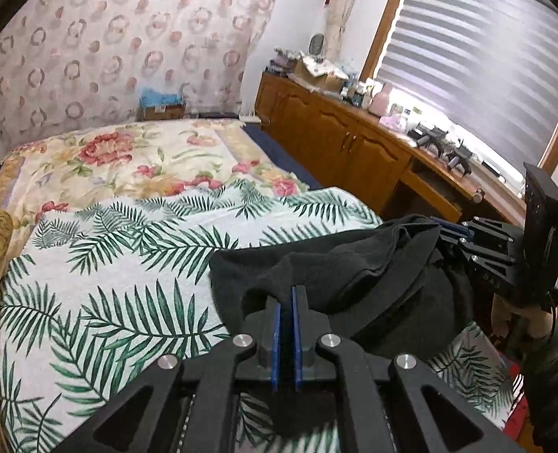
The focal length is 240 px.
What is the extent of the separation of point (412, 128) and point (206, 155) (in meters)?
1.208

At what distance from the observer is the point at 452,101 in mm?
1106

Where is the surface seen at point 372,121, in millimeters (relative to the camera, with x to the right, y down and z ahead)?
(526, -596, 1213)

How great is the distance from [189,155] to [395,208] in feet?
3.738

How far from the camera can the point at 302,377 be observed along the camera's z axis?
0.064 metres

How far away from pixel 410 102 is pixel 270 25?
1.310m

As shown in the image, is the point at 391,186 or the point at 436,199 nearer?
the point at 436,199

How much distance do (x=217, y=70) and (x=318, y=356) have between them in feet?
6.753

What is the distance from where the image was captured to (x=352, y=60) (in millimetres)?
1556

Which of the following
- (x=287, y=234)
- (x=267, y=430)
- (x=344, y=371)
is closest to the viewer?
(x=344, y=371)

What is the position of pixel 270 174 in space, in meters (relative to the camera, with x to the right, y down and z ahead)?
(-0.033, -0.206, 0.944)

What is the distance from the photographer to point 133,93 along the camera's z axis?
1.368m

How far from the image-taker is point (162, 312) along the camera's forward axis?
18.7 cm

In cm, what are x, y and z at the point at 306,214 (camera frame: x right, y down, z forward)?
(3.8, -1.7, 34.0)

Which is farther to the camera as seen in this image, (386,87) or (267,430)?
(386,87)

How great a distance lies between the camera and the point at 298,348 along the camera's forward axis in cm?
7.5

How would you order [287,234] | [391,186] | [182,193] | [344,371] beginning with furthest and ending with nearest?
1. [391,186]
2. [182,193]
3. [287,234]
4. [344,371]

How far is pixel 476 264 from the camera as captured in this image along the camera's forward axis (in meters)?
0.159

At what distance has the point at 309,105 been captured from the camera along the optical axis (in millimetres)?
1530

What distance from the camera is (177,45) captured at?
130.7cm

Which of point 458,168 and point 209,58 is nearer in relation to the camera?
point 458,168

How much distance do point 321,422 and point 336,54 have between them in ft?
7.220

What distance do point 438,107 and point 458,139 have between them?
0.822 ft
